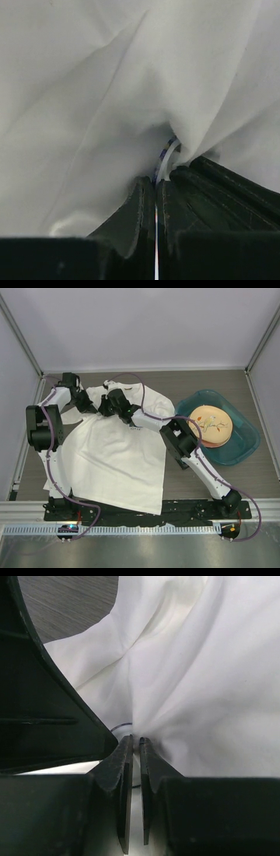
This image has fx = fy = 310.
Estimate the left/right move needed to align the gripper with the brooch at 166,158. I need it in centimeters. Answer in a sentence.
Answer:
In the left-right direction, the brooch at 166,158 is displaced from the claw by 0.6 centimeters right.
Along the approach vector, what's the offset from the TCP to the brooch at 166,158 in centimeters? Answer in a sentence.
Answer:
Ignoring sideways offset, the brooch at 166,158 is ahead of the fingertips along the tool axis by 1.2 centimeters.
